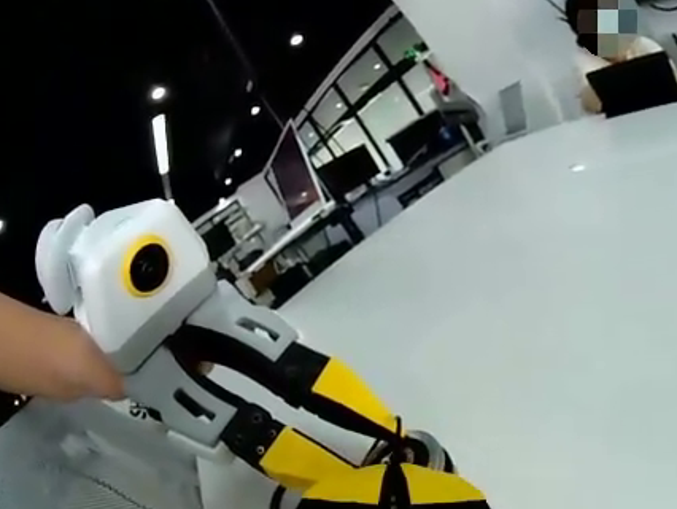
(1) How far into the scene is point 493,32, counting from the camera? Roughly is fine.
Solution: 1.7 m.
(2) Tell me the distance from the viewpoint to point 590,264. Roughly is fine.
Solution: 0.2 m.
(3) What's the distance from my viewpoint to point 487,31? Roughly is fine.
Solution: 1.7 m.
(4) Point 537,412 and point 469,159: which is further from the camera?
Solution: Point 469,159.
